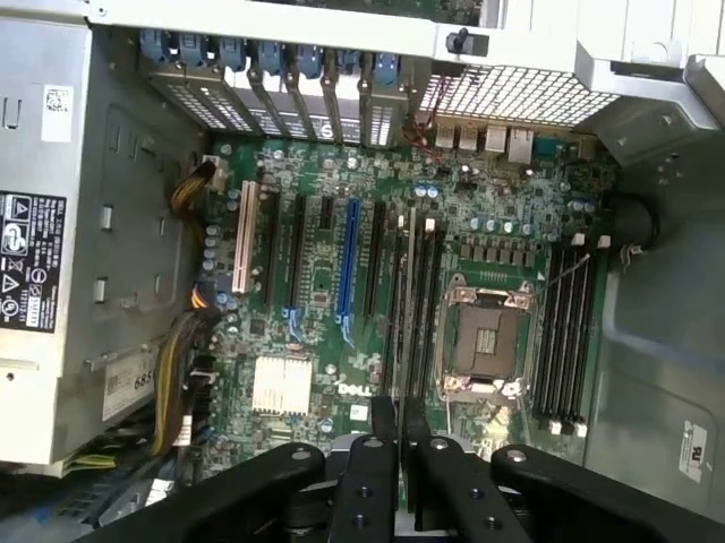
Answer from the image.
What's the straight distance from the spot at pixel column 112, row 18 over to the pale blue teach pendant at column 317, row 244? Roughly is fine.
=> no pale blue teach pendant visible
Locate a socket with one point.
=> column 485, row 341
